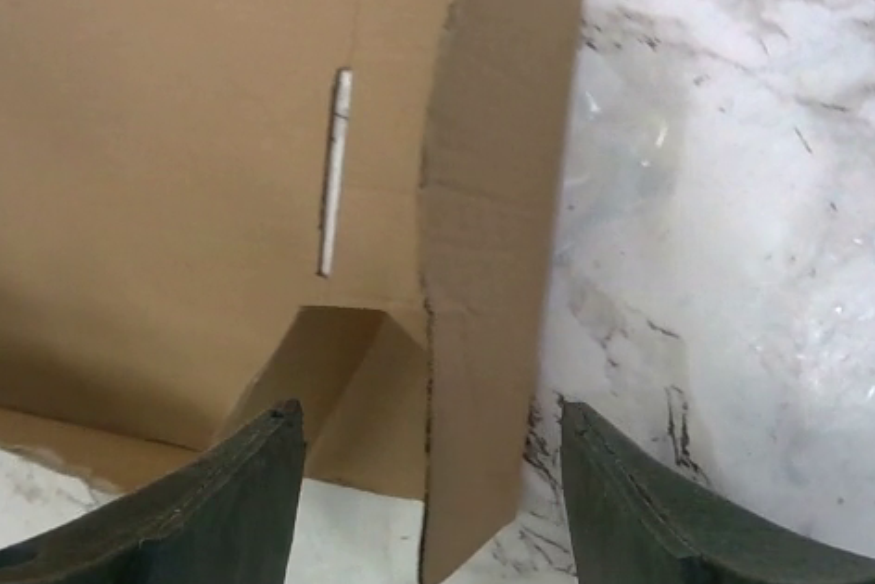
From the wrist camera view, how far is the cardboard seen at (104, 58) from the fingertips in centimeters? A rough figure will do.
17 cm

